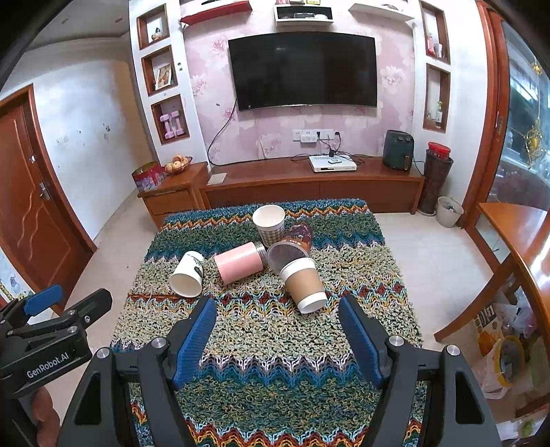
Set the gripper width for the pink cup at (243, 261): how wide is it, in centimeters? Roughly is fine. The breadth of the pink cup at (243, 261) is about 6cm.
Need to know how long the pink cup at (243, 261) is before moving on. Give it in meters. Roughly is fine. The estimated length of the pink cup at (243, 261) is 0.10m.
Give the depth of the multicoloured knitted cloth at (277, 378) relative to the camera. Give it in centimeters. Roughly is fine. Measured from the camera, the multicoloured knitted cloth at (277, 378) is 29cm away.
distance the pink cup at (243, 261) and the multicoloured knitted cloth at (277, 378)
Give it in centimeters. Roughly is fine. The 3D distance between the pink cup at (243, 261) and the multicoloured knitted cloth at (277, 378) comes to 23cm.
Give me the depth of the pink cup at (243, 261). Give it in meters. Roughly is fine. The range from the camera to the pink cup at (243, 261) is 0.42m.
